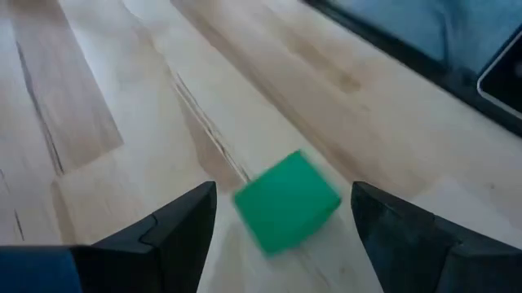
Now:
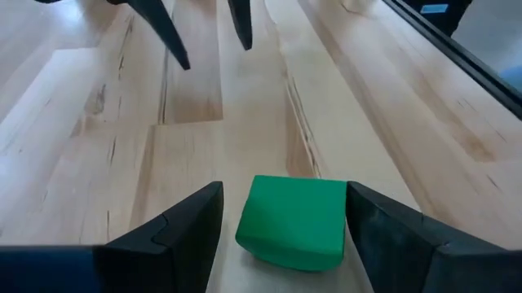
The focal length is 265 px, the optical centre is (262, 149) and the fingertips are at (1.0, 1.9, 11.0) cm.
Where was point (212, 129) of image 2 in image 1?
[116, 157]
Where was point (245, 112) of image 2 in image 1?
[144, 127]
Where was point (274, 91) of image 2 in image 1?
[164, 93]
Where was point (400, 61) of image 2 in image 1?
[270, 23]
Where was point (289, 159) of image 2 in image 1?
[200, 158]
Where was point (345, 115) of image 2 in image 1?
[238, 96]
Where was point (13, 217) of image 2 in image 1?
out of view
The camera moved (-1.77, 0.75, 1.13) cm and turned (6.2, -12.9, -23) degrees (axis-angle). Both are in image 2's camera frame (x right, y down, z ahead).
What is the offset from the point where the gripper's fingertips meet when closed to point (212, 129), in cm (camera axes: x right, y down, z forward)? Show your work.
In image 1: (116, 157)
Lens distortion: small
Without the rotation = (116, 157) rotated by (-6.2, 12.9, 23) degrees = (187, 142)
Parallax in x = 187 - 212 = -25 px
Pixels from centre = 187 - 262 = -75 px
Depth = (focal length · move right - pixels from centre · move ahead) / parallax = (265 · (-1.77) - (-75) · 1.13) / (-25) = (-469.05 - (-84.75)) / (-25) = -384.3 / (-25) = 15.4 cm
Right of the camera = (x - centre x) · depth / focal length = (212 - 262) · 15.4 / 265 = -2.9 cm
Down from the camera = (y - centre y) · depth / focal length = (129 - 149) · 15.4 / 265 = -1.2 cm
Offset = (right, down, depth) - fingertips = (-2.9, -1.2, 15.4) - (1.0, 1.9, 11.0) = (-3.9, -3.1, 4.4) cm
Between the fingers? no
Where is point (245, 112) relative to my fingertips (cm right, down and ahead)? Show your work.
In image 1: (144, 127)
Lens distortion: small
Without the rotation = (144, 127) rotated by (-6.2, 12.9, 23) degrees = (220, 126)
Parallax in x = 220 - 245 = -25 px
Pixels from centre = 220 - 262 = -42 px
Depth = (focal length · move right - pixels from centre · move ahead) / parallax = (265 · (-1.77) - (-42) · 1.13) / (-25) = (-469.05 - (-47.46)) / (-25) = -421.59 / (-25) = 16.9 cm
Right of the camera = (x - centre x) · depth / focal length = (245 - 262) · 16.9 / 265 = -1.1 cm
Down from the camera = (y - centre y) · depth / focal length = (112 - 149) · 16.9 / 265 = -2.4 cm
Offset = (right, down, depth) - fingertips = (-1.1, -2.4, 16.9) - (1.0, 1.9, 11.0) = (-2.1, -4.3, 5.9) cm
Between the fingers? no
